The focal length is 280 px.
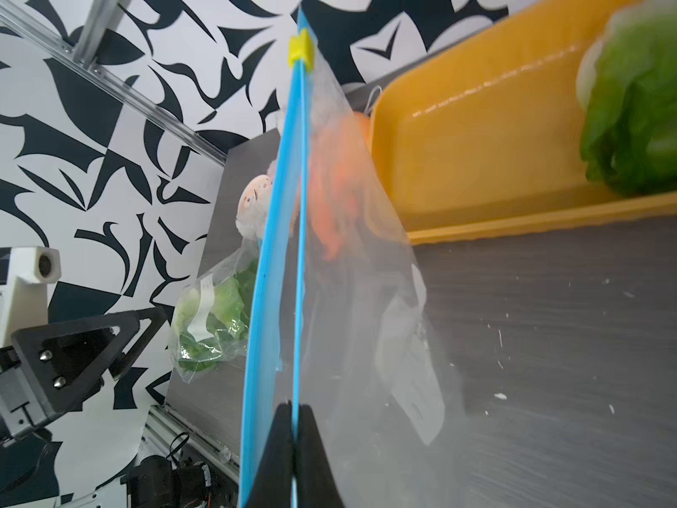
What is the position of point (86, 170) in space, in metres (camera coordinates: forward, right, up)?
(0.604, -0.600, 0.186)

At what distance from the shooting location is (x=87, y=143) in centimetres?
60.7

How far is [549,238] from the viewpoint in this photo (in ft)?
1.124

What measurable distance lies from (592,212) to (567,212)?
1.6 cm

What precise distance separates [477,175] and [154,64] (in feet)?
2.310

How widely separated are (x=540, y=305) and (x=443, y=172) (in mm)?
199

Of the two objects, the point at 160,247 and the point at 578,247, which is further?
the point at 160,247

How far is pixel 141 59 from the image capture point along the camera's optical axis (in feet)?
1.953

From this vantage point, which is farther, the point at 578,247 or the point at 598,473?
the point at 578,247

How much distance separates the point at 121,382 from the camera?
2.098ft

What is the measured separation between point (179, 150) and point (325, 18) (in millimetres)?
546

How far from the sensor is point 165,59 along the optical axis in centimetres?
59.0

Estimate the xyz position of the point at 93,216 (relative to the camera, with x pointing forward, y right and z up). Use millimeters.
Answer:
(614, -592, 83)

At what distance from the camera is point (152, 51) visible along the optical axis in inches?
22.56

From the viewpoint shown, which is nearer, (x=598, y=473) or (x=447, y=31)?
(x=598, y=473)

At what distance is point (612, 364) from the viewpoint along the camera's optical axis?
0.290 meters

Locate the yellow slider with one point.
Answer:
[301, 51]

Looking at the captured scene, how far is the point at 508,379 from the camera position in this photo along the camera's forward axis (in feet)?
1.071
